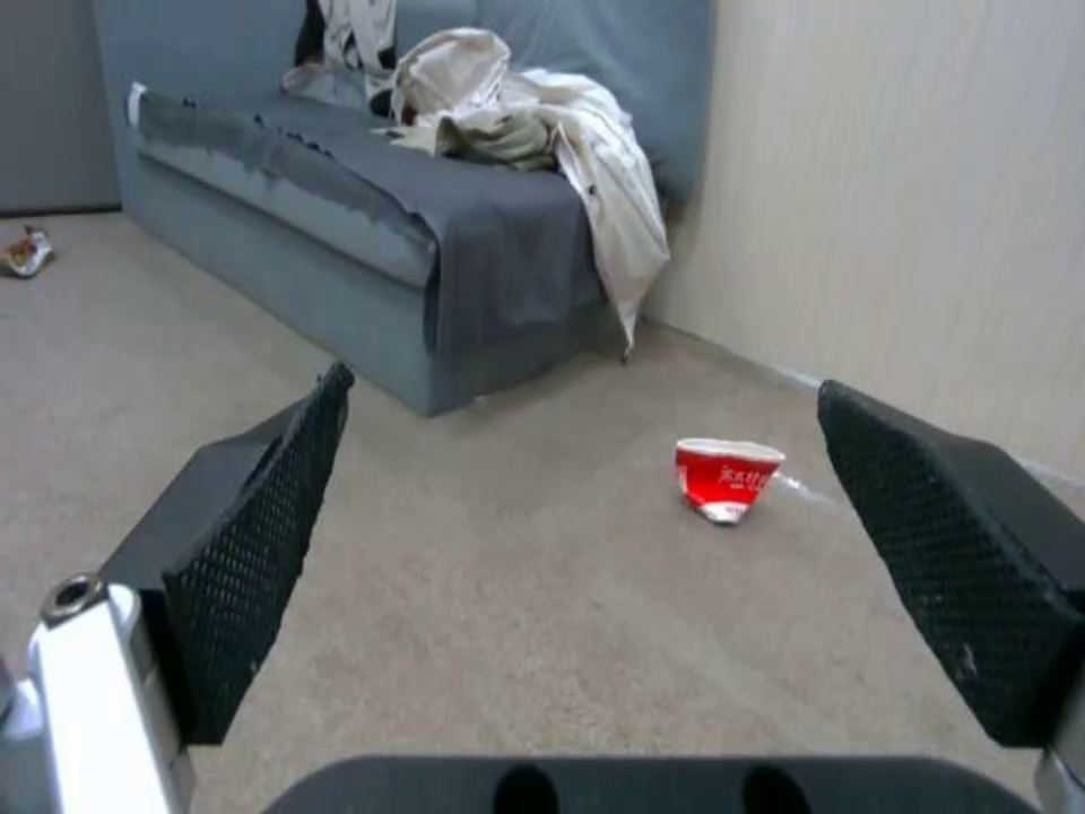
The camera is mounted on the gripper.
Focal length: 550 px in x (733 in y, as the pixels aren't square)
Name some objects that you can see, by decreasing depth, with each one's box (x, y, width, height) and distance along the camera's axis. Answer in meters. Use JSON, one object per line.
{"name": "dark gray cloth", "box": [139, 93, 463, 262], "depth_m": 0.887}
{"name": "gray sofa", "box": [95, 0, 617, 415], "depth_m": 0.778}
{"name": "red paper cup", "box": [675, 439, 110, 86], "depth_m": 0.770}

